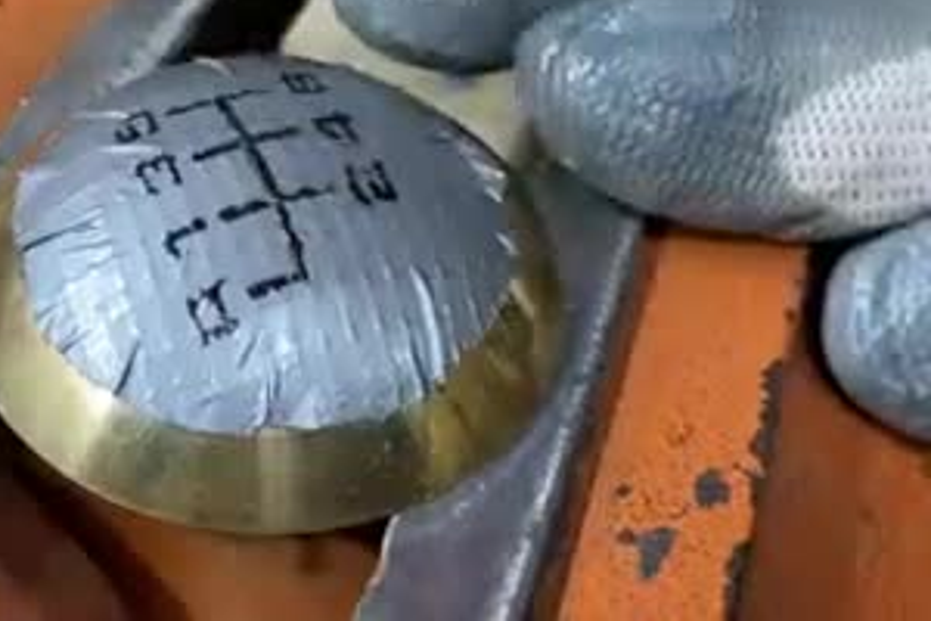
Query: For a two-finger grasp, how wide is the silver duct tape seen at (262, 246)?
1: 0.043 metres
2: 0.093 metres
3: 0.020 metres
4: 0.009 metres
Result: 1
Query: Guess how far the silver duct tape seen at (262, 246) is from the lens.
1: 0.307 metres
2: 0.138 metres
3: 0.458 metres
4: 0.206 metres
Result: 1
